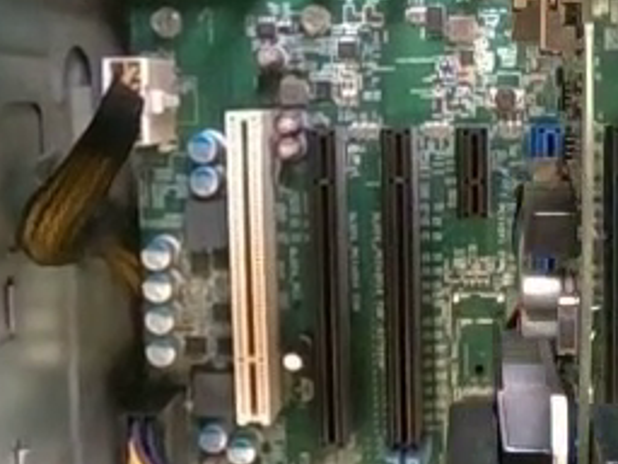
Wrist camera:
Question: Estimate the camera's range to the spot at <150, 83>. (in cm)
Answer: 25.4 centimeters

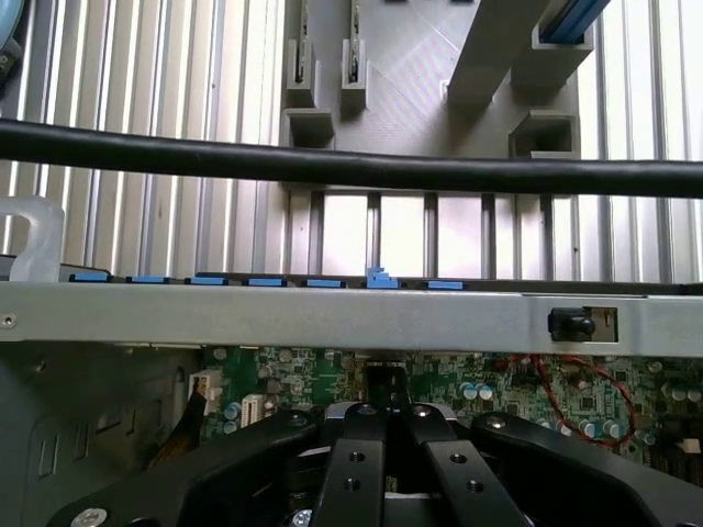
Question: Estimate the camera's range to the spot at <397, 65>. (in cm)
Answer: 30.3 centimeters

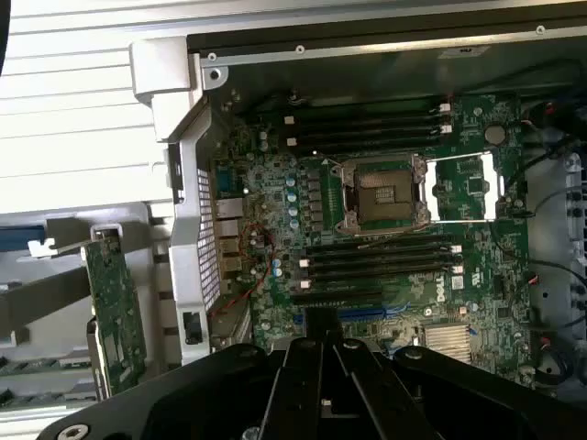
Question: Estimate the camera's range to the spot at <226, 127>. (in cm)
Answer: 27.3 centimeters

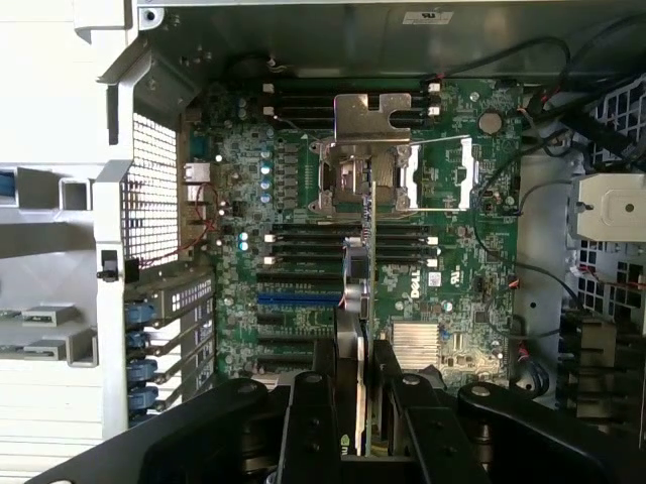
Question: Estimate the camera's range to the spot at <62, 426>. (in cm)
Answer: 42.4 centimeters

